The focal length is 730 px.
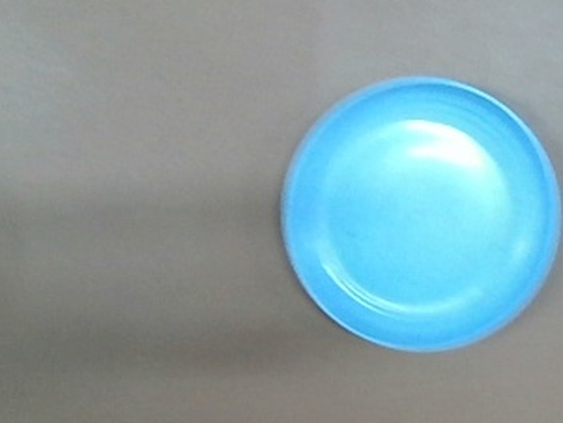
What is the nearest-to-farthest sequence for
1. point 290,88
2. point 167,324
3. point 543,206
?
point 543,206
point 290,88
point 167,324

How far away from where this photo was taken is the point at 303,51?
1.773 ft

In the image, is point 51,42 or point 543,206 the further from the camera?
point 51,42

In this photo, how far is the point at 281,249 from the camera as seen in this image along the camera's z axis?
0.561m

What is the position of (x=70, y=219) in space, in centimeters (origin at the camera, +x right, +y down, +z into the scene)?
(-16.1, 0.8, 58.9)

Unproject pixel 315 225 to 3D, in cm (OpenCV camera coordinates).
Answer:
(2.6, 1.1, 54.3)

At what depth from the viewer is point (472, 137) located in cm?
51.9

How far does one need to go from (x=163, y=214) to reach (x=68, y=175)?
3.08 inches

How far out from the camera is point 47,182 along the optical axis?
588mm

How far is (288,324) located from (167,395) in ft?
0.389

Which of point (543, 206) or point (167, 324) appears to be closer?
point (543, 206)

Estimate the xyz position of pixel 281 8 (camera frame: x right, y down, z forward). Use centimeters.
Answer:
(0.2, -14.4, 54.0)

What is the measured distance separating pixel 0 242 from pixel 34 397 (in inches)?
5.11

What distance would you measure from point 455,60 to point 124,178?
26.3 centimetres

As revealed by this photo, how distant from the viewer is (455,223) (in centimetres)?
52.8

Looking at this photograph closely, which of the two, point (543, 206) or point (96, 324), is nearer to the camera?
point (543, 206)

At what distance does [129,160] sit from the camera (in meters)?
0.574

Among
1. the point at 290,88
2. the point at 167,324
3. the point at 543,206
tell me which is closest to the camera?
the point at 543,206

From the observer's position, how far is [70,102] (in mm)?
577

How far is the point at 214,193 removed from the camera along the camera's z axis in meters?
0.565

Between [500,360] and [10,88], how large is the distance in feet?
1.393

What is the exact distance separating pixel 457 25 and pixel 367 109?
87 mm

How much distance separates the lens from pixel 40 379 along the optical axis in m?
0.610
